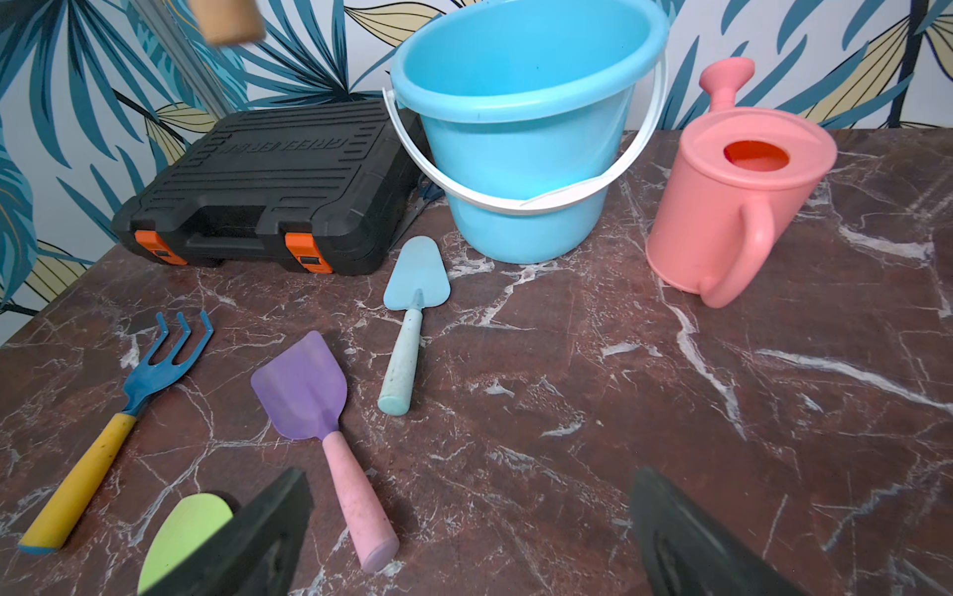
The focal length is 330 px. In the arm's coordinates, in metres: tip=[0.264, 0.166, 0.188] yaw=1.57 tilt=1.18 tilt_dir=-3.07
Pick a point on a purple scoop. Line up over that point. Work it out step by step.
Purple scoop: at (299, 386)
Spot straight below the gripper: (512, 552)
Offset right in the image ≈ -0.193 m
Offset up in the image ≈ 0.120 m
Image right, in the arm's axes = (cos(yaw), sin(yaw)) = (cos(1.57), sin(1.57)) = (0.001, 1.000)
Image up, in the arm's axes = (-sin(yaw), cos(yaw)) = (-1.000, 0.001)
Move = offset right × image right + offset up × image up = -0.193 × (0.001, 1.000) + 0.120 × (-1.000, 0.001) = (-0.120, -0.193) m
Goal = tip + move = (0.264, 0.166) + (-0.120, -0.193) = (0.144, -0.027) m
Length of the move = √((-0.120)² + (-0.193)²) = 0.227 m
Lined up to begin with (within 0.02 m)? 0.227 ≥ 0.02, so no
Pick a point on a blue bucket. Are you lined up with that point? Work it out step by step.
Blue bucket: at (517, 75)
Spot straight below the gripper: (512, 552)
Offset right in the image ≈ 0.044 m
Offset up in the image ≈ 0.395 m
Image right, in the arm's axes = (cos(yaw), sin(yaw)) = (cos(1.57), sin(1.57)) = (0.001, 1.000)
Image up, in the arm's axes = (-sin(yaw), cos(yaw)) = (-1.000, 0.001)
Move = offset right × image right + offset up × image up = 0.044 × (0.001, 1.000) + 0.395 × (-1.000, 0.001) = (-0.395, 0.044) m
Goal = tip + move = (0.264, 0.166) + (-0.395, 0.044) = (-0.131, 0.210) m
Length of the move = √((-0.395)² + 0.044²) = 0.397 m
Lined up (within 0.02 m)? 0.397 ≥ 0.02, so no
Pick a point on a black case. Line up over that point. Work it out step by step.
Black case: at (312, 170)
Spot straight below the gripper: (512, 552)
Offset right in the image ≈ -0.214 m
Offset up in the image ≈ 0.351 m
Image right, in the arm's axes = (cos(yaw), sin(yaw)) = (cos(1.57), sin(1.57)) = (0.001, 1.000)
Image up, in the arm's axes = (-sin(yaw), cos(yaw)) = (-1.000, 0.001)
Move = offset right × image right + offset up × image up = -0.214 × (0.001, 1.000) + 0.351 × (-1.000, 0.001) = (-0.351, -0.214) m
Goal = tip + move = (0.264, 0.166) + (-0.351, -0.214) = (-0.087, -0.048) m
Length of the move = √((-0.351)² + (-0.214)²) = 0.411 m
Lined up to begin with (within 0.02 m)? 0.411 ≥ 0.02, so no
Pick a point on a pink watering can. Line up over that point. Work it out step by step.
Pink watering can: at (719, 234)
Spot straight below the gripper: (512, 552)
Offset right in the image ≈ 0.182 m
Offset up in the image ≈ 0.184 m
Image right, in the arm's axes = (cos(yaw), sin(yaw)) = (cos(1.57), sin(1.57)) = (0.001, 1.000)
Image up, in the arm's axes = (-sin(yaw), cos(yaw)) = (-1.000, 0.001)
Move = offset right × image right + offset up × image up = 0.182 × (0.001, 1.000) + 0.184 × (-1.000, 0.001) = (-0.184, 0.182) m
Goal = tip + move = (0.264, 0.166) + (-0.184, 0.182) = (0.080, 0.348) m
Length of the move = √((-0.184)² + 0.182²) = 0.259 m
Lined up to begin with (within 0.02 m)? 0.259 ≥ 0.02, so no
